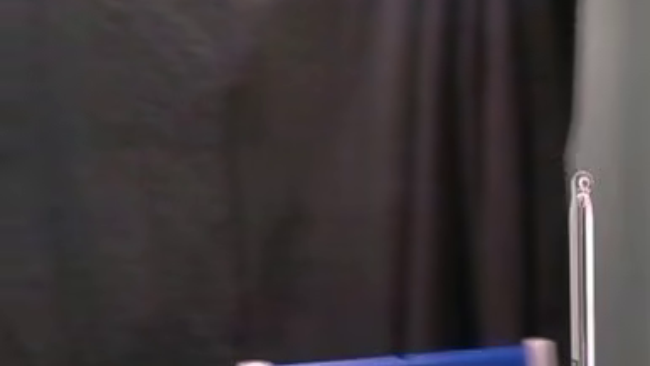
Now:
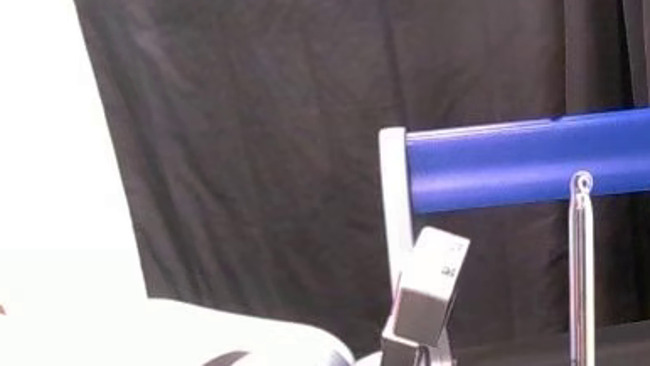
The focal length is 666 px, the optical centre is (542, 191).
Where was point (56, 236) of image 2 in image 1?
out of view
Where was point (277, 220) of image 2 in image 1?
out of view
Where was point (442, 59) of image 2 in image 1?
[288, 230]
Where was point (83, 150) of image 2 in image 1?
out of view
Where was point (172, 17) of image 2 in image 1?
out of view
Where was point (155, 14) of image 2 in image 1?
out of view
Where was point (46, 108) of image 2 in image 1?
out of view
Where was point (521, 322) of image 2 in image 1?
out of view
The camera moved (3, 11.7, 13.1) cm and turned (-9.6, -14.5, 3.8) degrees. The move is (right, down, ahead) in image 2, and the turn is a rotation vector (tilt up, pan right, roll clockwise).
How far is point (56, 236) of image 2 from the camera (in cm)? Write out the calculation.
In image 1: out of view, so can't triangulate
Estimated depth ~ 152.9 cm
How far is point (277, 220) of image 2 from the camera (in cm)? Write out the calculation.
In image 1: out of view, so can't triangulate
Estimated depth ~ 136.8 cm
